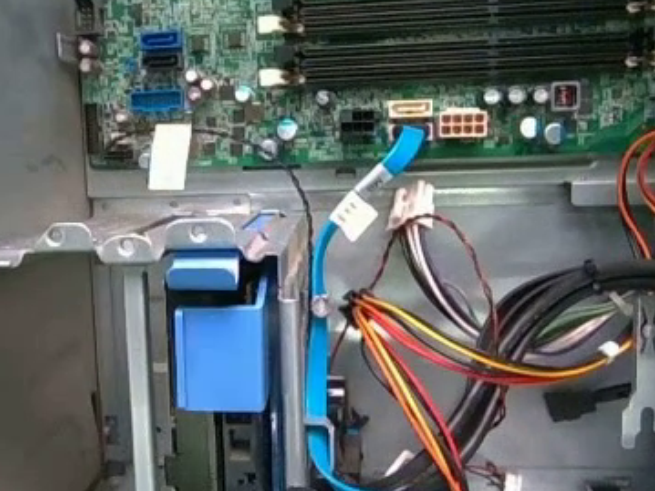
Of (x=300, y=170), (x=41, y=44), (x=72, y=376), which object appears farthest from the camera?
(x=300, y=170)

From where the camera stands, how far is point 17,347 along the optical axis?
24.7cm

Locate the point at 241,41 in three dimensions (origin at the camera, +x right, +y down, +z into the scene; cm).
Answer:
(-3.7, -8.8, 30.9)

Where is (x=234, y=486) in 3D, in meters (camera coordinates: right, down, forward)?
(-0.025, 0.063, 0.188)

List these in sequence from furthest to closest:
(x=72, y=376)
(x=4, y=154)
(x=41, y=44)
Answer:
(x=72, y=376) → (x=41, y=44) → (x=4, y=154)

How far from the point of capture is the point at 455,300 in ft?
1.004

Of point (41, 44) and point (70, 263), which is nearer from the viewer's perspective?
point (41, 44)

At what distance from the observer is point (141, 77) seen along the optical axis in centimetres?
31.1

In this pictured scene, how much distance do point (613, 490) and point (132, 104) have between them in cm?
27.8

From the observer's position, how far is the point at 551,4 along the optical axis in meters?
0.302

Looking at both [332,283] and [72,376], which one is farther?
[332,283]

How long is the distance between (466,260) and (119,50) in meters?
0.180

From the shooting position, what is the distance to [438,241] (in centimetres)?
33.0

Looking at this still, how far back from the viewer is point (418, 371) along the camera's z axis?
0.339 m

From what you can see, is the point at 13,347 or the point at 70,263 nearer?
the point at 13,347

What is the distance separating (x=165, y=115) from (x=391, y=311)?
0.426 ft

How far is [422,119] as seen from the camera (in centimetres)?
31.0

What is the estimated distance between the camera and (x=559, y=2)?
0.302 metres

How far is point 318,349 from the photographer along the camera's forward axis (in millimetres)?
265

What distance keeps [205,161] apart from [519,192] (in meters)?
0.138

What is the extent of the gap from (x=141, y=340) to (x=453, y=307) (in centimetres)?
15.4

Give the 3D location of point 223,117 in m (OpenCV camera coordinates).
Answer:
(-0.046, -0.056, 0.313)

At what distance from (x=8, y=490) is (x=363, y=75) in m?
0.210
